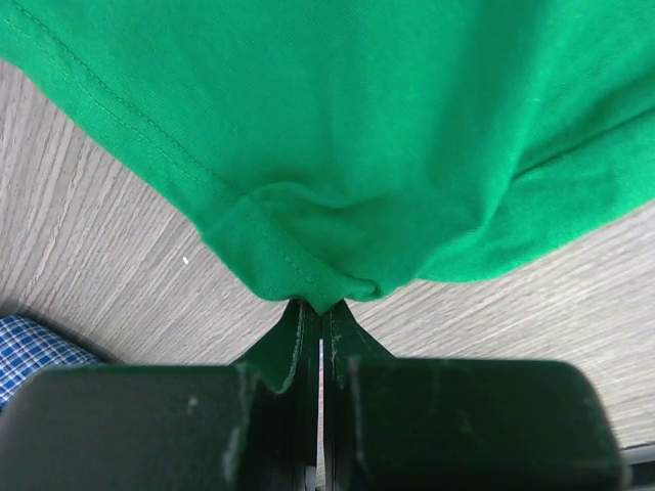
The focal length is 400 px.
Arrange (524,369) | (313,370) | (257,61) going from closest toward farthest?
1. (524,369)
2. (313,370)
3. (257,61)

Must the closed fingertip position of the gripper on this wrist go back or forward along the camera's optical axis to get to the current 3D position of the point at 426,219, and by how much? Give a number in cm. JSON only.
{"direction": "back", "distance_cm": 2.0}

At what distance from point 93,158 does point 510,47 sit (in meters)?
0.143

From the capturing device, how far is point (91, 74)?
0.125 metres

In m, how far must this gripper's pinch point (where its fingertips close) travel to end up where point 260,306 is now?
0.045

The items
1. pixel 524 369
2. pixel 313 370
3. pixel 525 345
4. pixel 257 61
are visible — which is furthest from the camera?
pixel 525 345

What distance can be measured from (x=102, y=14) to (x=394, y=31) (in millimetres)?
83

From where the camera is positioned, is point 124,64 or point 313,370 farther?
point 124,64

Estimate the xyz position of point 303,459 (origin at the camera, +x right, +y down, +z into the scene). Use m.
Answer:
(-0.004, 0.037, 0.069)

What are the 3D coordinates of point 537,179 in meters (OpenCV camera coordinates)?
(0.061, -0.020, 0.116)

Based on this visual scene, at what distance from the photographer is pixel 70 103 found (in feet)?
0.427

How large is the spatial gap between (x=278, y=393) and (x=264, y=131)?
10.0cm

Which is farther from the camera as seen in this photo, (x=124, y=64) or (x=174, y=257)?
(x=174, y=257)

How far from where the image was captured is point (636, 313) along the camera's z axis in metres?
0.145

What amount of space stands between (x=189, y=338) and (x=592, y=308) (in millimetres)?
184

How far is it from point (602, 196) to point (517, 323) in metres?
0.064

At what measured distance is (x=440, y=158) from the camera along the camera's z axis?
0.119 meters

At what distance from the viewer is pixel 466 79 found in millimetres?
105

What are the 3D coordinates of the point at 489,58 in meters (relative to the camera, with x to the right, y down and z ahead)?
(0.040, -0.047, 0.099)

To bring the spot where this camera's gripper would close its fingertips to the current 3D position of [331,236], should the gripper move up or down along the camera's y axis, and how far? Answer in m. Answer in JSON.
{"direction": "up", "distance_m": 0.022}

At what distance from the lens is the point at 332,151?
12.6 centimetres

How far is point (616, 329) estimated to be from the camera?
15.1 centimetres

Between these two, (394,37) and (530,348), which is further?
(530,348)

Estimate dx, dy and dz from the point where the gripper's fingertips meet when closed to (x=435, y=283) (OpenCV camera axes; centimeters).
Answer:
(4.4, -0.4, 0.5)

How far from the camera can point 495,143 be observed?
10.9cm

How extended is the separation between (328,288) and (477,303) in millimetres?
60

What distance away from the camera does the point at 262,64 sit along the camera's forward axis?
11.4cm
